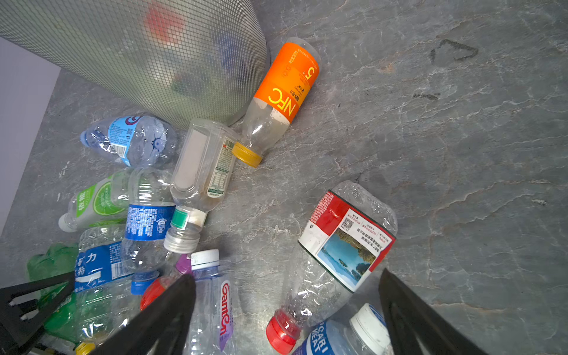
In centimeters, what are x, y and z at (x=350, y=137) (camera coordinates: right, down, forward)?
(8.2, -4.1, 26.0)

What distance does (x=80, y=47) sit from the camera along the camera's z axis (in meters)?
0.160

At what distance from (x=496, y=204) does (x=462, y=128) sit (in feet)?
0.268

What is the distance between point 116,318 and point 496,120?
0.498m

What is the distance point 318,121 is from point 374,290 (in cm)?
20.2

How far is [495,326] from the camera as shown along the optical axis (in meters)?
0.180

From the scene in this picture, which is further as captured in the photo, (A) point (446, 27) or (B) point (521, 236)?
(A) point (446, 27)

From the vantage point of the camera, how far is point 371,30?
0.288 meters

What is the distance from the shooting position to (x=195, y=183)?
0.809 ft

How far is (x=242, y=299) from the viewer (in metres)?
0.251

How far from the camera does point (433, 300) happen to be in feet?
0.646

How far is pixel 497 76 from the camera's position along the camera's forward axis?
227mm

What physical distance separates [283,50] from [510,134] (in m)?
0.265

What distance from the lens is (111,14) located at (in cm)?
15.1

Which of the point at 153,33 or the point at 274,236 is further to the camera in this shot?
the point at 274,236

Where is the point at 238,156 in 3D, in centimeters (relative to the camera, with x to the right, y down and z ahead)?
(-6.2, -1.8, 25.6)

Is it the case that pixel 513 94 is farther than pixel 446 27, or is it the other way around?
pixel 446 27

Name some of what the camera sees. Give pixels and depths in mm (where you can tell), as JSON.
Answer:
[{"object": "orange-labelled bottle", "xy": [285, 89], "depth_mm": 242}, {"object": "bin", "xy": [154, 61], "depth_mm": 193}, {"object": "clear red-labelled bottle", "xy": [344, 234]}]
